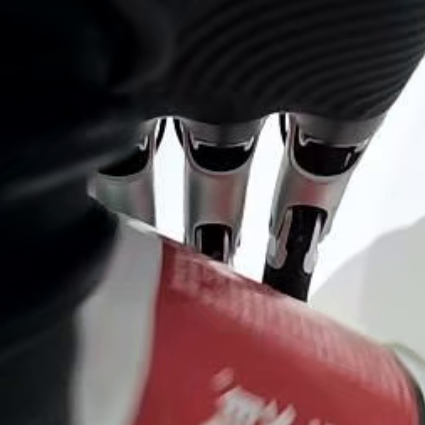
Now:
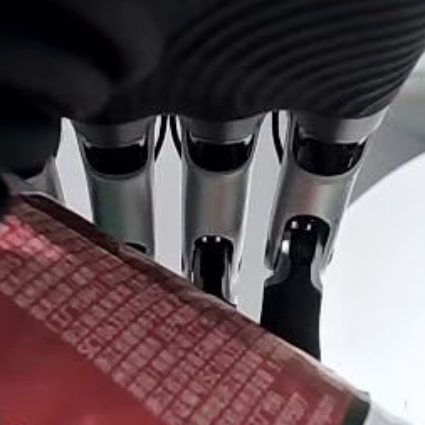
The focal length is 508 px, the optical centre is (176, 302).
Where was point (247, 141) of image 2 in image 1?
on the gripper
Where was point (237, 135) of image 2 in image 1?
on the gripper
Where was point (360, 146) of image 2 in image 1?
on the gripper
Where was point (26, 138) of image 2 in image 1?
on the gripper
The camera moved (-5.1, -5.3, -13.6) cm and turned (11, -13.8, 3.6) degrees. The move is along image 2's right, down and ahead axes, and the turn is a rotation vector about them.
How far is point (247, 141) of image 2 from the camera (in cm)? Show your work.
Match in image 1: it moves with the camera, so can't triangulate
Depth by eye ≈ 12.0 cm
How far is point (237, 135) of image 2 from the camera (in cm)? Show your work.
Match in image 1: it moves with the camera, so can't triangulate
Depth by eye ≈ 10.8 cm
